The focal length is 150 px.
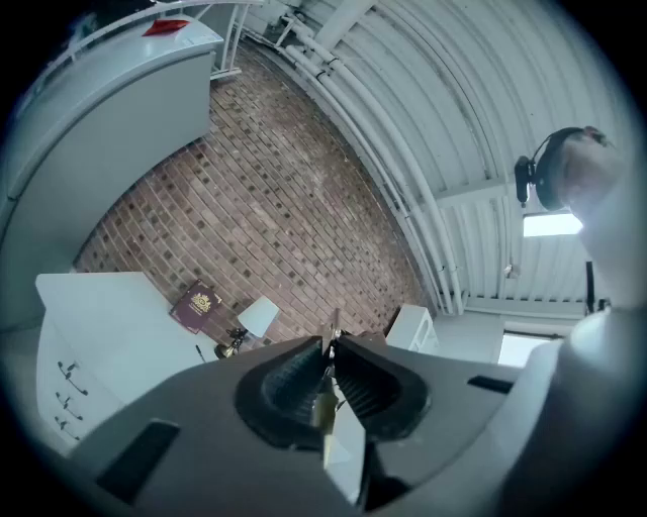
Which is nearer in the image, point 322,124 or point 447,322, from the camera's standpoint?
point 322,124

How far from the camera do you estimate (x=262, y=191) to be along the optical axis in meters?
0.84

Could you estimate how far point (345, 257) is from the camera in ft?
3.80

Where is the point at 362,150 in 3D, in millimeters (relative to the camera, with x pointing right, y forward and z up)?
(360, 1287, 1051)

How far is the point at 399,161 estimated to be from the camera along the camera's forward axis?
1.11m

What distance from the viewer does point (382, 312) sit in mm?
1393

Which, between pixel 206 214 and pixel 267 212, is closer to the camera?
pixel 206 214

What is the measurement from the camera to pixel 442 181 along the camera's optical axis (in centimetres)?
124.7

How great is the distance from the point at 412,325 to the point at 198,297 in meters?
1.64

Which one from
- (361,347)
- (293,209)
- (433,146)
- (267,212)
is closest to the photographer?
(361,347)

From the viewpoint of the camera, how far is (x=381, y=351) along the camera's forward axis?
0.07 m

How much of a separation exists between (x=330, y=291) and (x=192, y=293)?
83.4 centimetres

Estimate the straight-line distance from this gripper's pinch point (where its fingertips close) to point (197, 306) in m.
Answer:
0.79

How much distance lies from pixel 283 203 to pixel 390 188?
1.00 meters

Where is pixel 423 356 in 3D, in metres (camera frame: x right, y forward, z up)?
(0.049, 0.060, -0.049)

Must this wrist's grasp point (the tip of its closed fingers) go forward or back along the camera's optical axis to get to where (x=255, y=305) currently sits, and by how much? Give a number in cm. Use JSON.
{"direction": "forward", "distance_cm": 58.8}

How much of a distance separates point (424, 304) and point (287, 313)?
1960 mm

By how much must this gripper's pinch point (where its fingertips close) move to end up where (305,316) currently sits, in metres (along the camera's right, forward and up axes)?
(-0.139, 0.862, -0.338)

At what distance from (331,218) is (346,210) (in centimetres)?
17.5

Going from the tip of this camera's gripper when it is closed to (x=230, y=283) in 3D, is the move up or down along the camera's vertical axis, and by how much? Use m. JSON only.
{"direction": "down", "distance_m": 0.084}

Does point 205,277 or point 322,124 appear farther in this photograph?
point 322,124

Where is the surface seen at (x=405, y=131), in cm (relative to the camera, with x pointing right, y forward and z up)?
(77.5, 111.6, 122.3)

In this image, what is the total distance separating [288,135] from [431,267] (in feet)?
6.78

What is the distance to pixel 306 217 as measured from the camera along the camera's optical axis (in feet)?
3.27

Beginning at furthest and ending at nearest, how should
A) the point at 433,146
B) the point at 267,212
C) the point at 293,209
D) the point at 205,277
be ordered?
the point at 433,146, the point at 293,209, the point at 267,212, the point at 205,277

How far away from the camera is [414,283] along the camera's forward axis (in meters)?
1.75

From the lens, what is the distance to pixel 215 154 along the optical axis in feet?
2.25
